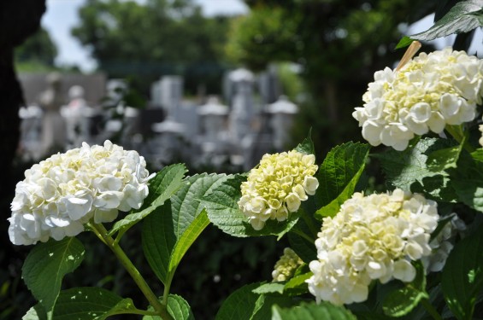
Tell me the distance between the wooden stake seen at (409, 54) and the green flower bud cluster seen at (286, 265). (in centimeters) Answer in JSON. Answer: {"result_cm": 26.4}
Depth reading at the white flower head seen at (77, 191)? (in centimeters) Answer in JSON. Answer: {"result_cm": 97.6}
Which object, the point at (323, 245) or the green leaf seen at (177, 224), has more distance to the camera? Answer in JSON. Answer: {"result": "green leaf seen at (177, 224)"}
Is the separation between the green flower bud cluster seen at (286, 265) and the camera under 76 cm? Answer in JSON. Answer: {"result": false}
The point at (174, 226) is further than the point at (327, 238) by how much? (in centimeters) Answer in JSON. Answer: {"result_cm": 20.9}
What depth would a depth sensor at the camera report for the wooden stake? (in centimeters) Answer in JSON. Answer: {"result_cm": 98.7}
Can you tell how far the point at (174, 172) is from the camera? (in centimeters) Answer in JSON. Answer: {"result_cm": 104.6}
Please compute the straight-line distance between the point at (174, 172) and the point at (327, 238). (in centimeters) Answer in JSON. Answer: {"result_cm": 22.7}
